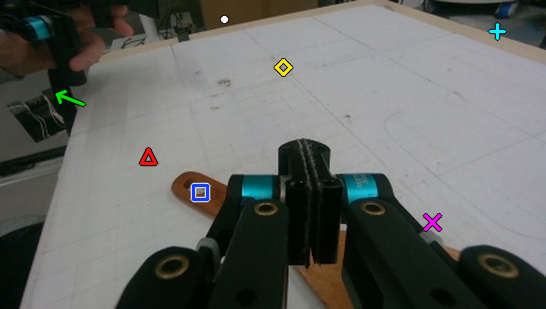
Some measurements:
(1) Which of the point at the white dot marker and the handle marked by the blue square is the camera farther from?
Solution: The point at the white dot marker.
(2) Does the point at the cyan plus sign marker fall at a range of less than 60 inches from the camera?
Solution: No.
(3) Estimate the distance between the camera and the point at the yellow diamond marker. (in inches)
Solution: Around 14.1 inches.
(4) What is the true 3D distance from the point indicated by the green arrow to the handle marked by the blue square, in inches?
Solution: Around 9.3 inches.
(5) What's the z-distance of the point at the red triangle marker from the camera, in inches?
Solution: Around 9.6 inches.
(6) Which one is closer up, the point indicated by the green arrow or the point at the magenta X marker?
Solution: The point at the magenta X marker.
